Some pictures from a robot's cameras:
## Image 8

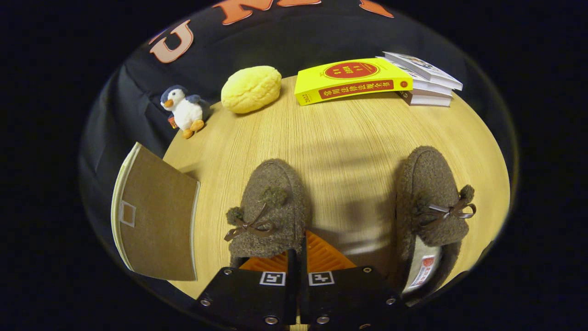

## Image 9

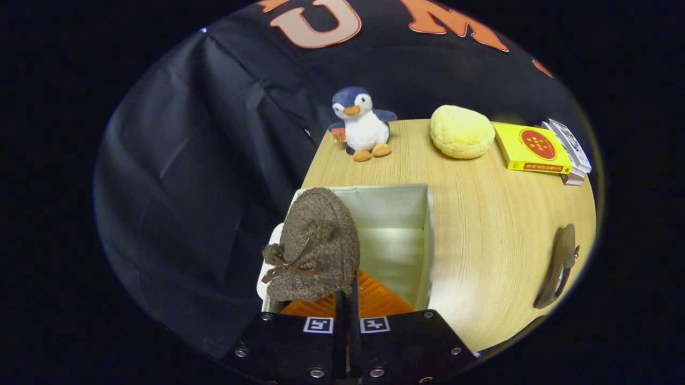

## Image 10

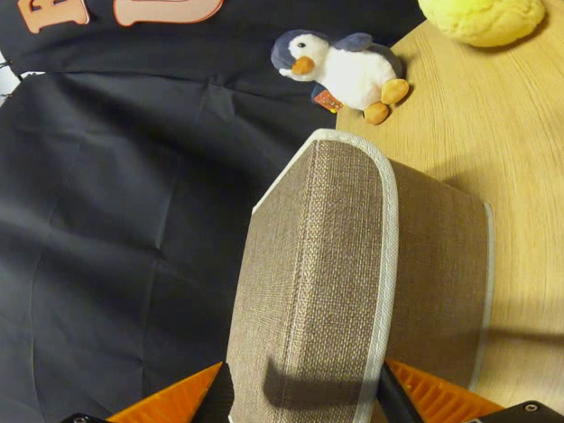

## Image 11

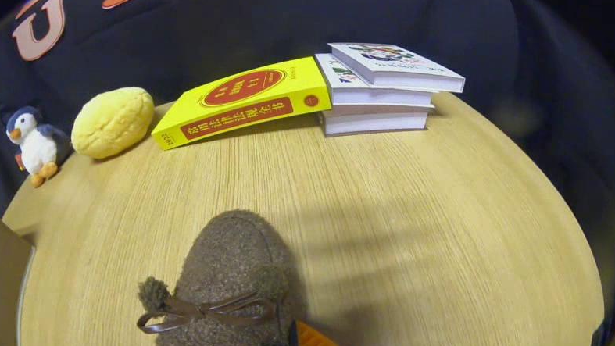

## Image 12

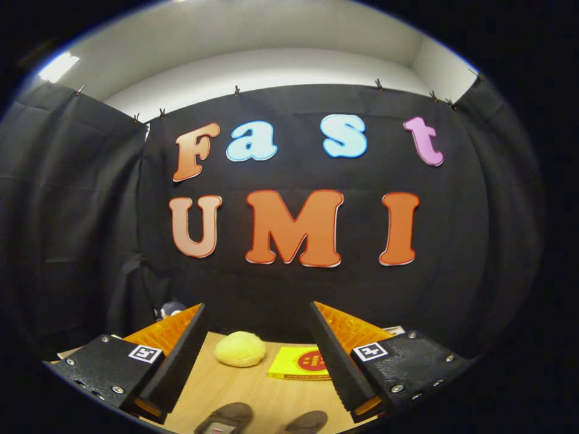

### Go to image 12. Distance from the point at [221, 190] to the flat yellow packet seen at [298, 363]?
0.834 m

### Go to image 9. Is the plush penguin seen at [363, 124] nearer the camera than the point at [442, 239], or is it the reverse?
The point at [442, 239]

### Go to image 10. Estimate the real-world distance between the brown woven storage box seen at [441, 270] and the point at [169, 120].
0.945 m

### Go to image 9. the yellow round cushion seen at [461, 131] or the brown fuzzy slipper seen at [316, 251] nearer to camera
The brown fuzzy slipper

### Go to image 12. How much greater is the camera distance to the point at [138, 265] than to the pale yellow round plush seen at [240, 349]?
0.374 m

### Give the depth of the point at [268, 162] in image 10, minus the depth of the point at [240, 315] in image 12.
0.179 m

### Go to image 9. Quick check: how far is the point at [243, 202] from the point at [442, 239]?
0.738 m

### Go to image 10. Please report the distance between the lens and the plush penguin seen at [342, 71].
0.421 m

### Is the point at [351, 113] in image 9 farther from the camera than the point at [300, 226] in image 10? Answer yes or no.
Yes

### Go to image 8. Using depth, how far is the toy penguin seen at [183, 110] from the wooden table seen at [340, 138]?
0.492 m

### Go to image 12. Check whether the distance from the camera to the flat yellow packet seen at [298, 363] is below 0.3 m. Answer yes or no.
No

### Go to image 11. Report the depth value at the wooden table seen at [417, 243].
0.206 m

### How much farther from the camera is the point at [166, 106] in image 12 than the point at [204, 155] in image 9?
0.614 m

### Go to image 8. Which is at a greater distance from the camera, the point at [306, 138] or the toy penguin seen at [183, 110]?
The toy penguin seen at [183, 110]

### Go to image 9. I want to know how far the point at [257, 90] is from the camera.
0.549 m

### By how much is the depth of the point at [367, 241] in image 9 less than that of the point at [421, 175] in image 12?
0.363 m

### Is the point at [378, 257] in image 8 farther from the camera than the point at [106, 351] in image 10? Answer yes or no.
No

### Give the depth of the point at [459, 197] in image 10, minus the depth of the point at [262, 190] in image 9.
-0.567 m

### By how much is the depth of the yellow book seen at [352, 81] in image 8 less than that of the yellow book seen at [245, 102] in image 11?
0.087 m

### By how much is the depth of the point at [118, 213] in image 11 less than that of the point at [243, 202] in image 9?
0.408 m

